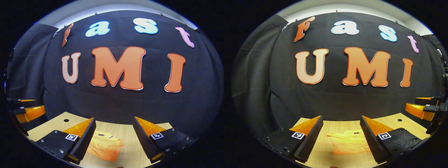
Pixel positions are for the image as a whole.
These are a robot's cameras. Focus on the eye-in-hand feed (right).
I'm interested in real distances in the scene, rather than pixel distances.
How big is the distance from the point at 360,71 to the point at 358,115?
1.430ft

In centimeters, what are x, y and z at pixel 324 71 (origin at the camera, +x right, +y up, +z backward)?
(-8.8, 10.9, -55.3)

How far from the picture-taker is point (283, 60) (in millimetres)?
542

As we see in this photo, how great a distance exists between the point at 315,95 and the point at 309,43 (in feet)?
1.667

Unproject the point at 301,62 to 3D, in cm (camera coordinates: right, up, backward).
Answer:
(-29.6, 20.5, -56.4)

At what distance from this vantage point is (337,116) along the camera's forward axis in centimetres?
61.8

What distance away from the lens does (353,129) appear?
1.618 ft

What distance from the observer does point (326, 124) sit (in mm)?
573

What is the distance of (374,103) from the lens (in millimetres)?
563

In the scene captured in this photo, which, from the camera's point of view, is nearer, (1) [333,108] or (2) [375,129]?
(2) [375,129]

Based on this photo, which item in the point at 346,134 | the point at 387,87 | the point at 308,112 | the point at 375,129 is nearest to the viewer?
the point at 375,129

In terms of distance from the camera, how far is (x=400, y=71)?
1.545ft

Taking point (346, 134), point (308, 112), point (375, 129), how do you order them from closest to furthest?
point (375, 129)
point (346, 134)
point (308, 112)

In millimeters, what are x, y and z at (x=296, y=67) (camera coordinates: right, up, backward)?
(-350, 168, -575)

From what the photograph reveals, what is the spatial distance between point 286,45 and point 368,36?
0.776m

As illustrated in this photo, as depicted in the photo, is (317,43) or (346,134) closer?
(346,134)

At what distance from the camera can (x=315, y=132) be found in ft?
0.293

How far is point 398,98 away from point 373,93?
0.317m

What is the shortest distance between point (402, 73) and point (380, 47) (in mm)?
325

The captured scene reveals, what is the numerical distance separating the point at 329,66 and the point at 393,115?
0.889 metres

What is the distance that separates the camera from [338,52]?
0.519 meters

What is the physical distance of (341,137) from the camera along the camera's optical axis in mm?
391

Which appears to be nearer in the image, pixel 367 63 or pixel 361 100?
pixel 367 63
